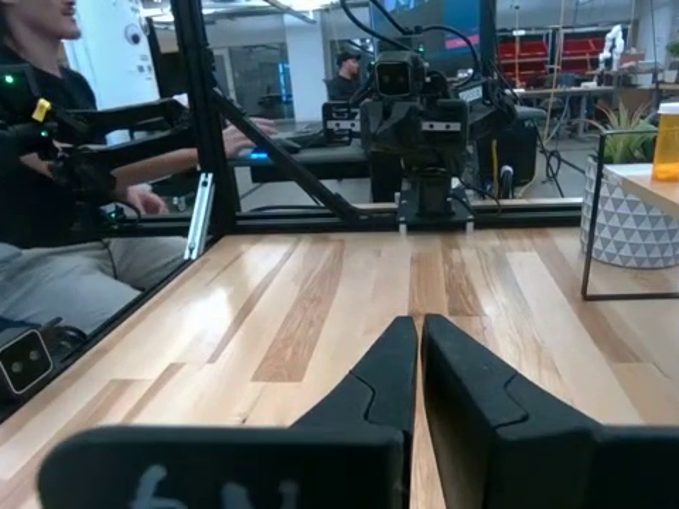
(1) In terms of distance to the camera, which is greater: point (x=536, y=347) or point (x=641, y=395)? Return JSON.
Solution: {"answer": "point (x=536, y=347)"}
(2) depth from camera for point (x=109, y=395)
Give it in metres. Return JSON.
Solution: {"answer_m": 0.395}
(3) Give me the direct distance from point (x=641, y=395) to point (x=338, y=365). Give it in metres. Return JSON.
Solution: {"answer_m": 0.240}
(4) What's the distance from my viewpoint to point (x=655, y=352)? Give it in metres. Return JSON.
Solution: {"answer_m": 0.372}
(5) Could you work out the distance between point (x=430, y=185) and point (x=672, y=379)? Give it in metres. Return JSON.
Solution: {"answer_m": 0.436}
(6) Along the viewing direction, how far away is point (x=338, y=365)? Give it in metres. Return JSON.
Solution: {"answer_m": 0.402}
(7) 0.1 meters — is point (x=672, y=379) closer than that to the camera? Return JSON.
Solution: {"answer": false}
